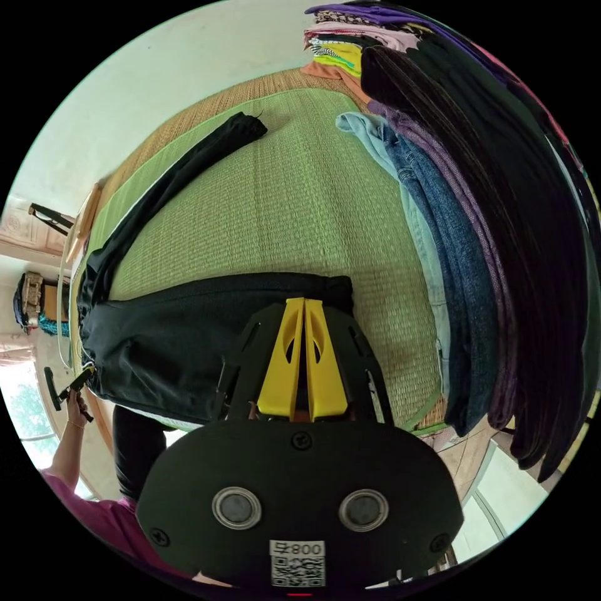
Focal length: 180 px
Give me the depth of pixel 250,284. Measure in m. 0.20
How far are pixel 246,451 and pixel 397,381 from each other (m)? 0.19
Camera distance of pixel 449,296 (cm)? 12
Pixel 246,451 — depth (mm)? 41
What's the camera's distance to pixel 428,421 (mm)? 165
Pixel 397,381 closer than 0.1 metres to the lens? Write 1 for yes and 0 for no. 0
